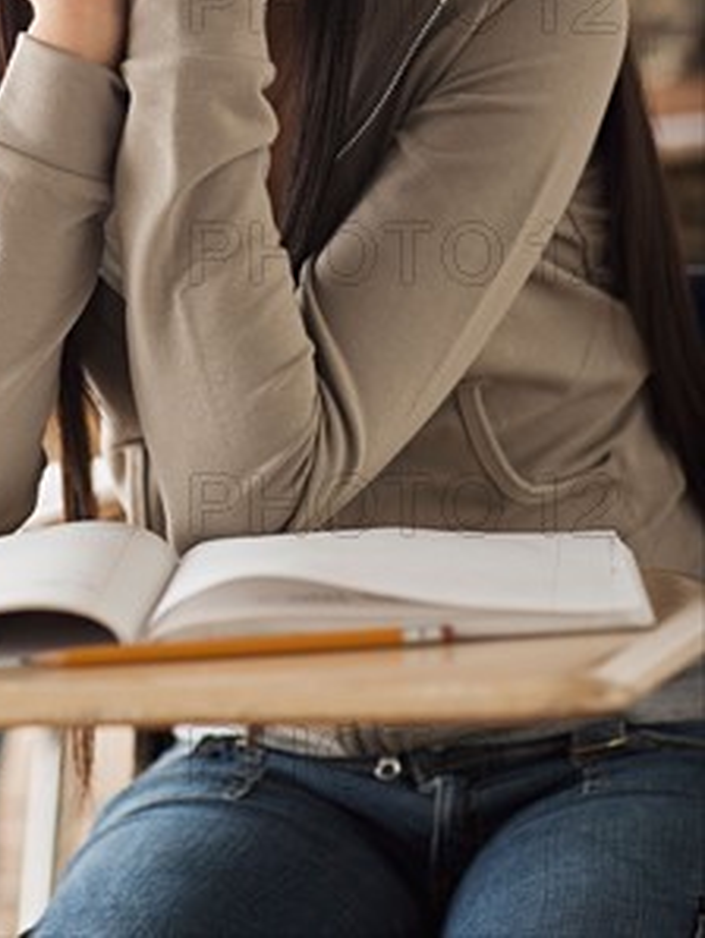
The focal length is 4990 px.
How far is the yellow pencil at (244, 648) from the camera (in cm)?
177.1
